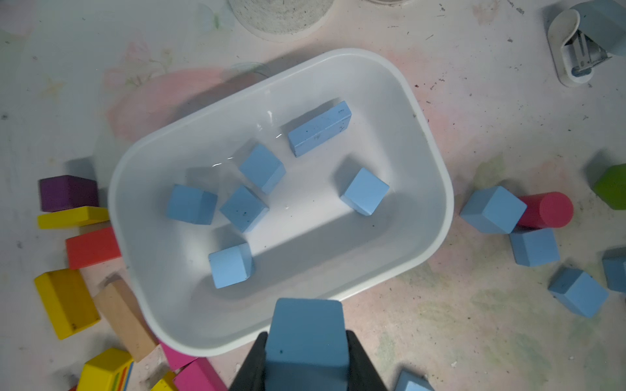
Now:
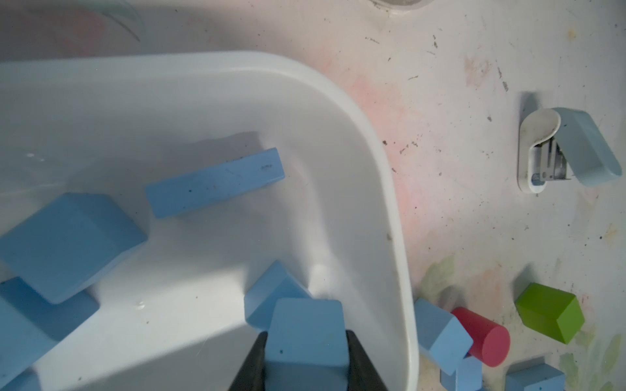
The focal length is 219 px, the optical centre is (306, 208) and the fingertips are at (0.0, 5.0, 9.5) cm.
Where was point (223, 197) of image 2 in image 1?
[321, 133]
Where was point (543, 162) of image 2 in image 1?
[578, 54]
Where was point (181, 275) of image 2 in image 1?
[305, 191]
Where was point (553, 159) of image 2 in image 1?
[586, 47]
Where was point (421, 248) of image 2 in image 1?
[466, 153]
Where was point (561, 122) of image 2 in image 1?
[580, 15]
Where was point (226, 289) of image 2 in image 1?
[330, 195]
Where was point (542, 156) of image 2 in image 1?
[576, 49]
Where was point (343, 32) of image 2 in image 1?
[372, 30]
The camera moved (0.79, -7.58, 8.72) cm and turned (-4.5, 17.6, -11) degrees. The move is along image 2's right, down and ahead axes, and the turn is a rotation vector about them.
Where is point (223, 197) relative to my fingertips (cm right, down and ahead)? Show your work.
Same point in image 1: (321, 133)
Lens distortion: small, but non-square pixels can throw off triangulation
Estimated depth ≈ 10.3 cm
Right of the camera = (x - centre x) * depth / focal length = (223 - 306) * 10.3 / 219 = -3.9 cm
Down from the camera = (y - centre y) * depth / focal length = (197 - 208) * 10.3 / 219 = -0.5 cm
Offset = (right, down, depth) - fingertips = (-3.9, -0.5, 10.3) - (0.0, 5.0, 9.5) = (-3.9, -5.5, 0.8) cm
Would the fingertips close on that exact spot? no
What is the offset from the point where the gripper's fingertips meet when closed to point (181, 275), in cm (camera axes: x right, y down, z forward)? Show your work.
Same point in image 1: (305, 191)
Lens distortion: small
Without the rotation = (305, 191) rotated by (4.5, -17.6, 11) degrees = (241, 166)
Disparity in y = 166 - 275 = -109 px
Pixels from centre = 166 - 208 = -42 px
Depth = (focal length * move down - pixels from centre * move ahead) / disparity = (219 * (-7.58) - (-42) * 8.72) / (-109) = (-1660.02 - (-366.24)) / (-109) = -1293.78 / (-109) = 11.9 cm
Right of the camera ≈ -6.8 cm
Down from the camera ≈ 3.3 cm
Offset = (right, down, depth) - fingertips = (-6.8, 3.3, 11.9) - (0.0, 5.0, 9.5) = (-6.8, -1.7, 2.4) cm
Would the fingertips close on that exact spot? no
